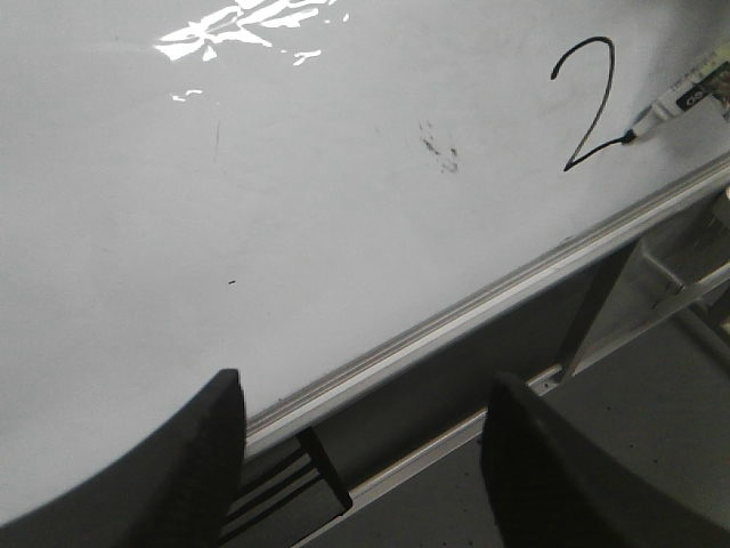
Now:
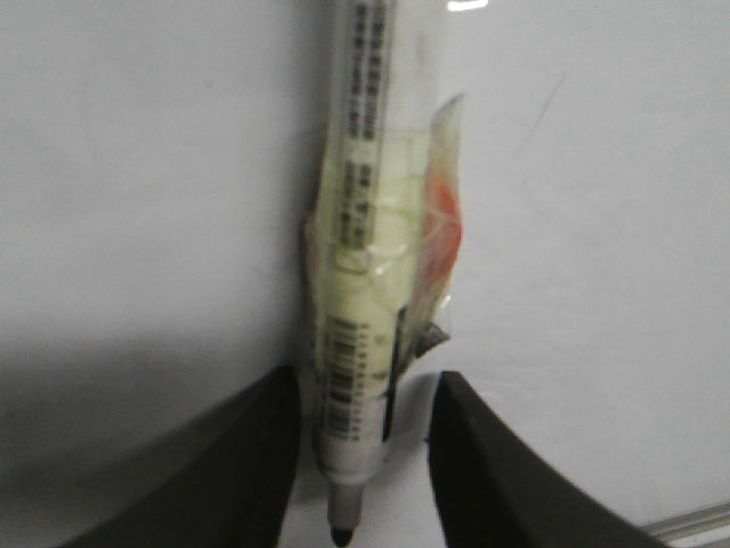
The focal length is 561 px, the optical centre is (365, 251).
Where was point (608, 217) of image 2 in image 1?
[275, 177]
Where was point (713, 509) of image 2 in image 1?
[429, 320]
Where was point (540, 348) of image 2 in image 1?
[273, 252]
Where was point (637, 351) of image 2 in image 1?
[328, 240]
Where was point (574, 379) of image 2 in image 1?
[301, 264]
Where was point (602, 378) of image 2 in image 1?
[317, 259]
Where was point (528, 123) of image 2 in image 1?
[211, 145]
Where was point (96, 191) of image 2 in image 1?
[13, 230]
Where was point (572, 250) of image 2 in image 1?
[264, 198]
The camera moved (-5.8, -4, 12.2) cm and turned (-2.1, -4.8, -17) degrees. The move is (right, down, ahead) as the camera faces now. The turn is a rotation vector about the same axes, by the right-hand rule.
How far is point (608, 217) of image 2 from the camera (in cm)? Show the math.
Same point in image 1: (275, 177)
Lens distortion: small
Corrected for the turn = (275, 177) rotated by (2.1, 4.8, 17) degrees = (350, 141)
Parallax in x = 350 - 608 = -258 px
Pixels from centre = 350 - 365 = -15 px
Depth = (focal length * move right - pixels from centre * move ahead) / parallax = (561 * (-5.8) - (-15) * 12.2) / (-258) = (-3253.8 - (-183)) / (-258) = -3070.8 / (-258) = 11.9 cm
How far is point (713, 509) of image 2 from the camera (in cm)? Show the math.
Same point in image 1: (429, 320)
Lens distortion: small
Corrected for the turn = (429, 320) rotated by (2.1, 4.8, 17) degrees = (456, 323)
Parallax in x = 456 - 713 = -257 px
Pixels from centre = 456 - 365 = 91 px
Depth = (focal length * move right - pixels from centre * move ahead) / parallax = (561 * (-5.8) - 91 * 12.2) / (-257) = (-3253.8 - 1110.2) / (-257) = -4364 / (-257) = 17.0 cm
